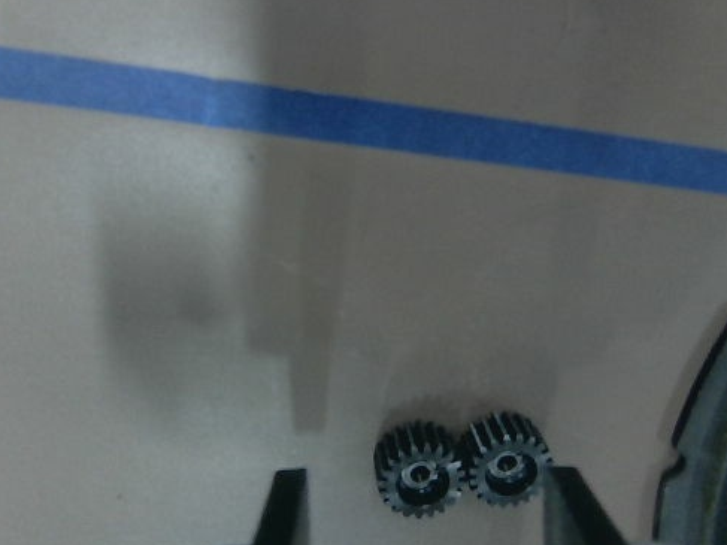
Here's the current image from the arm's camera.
Straight-line range from the fingertips to the bearing gear near (x=415, y=456): 1.2 cm.
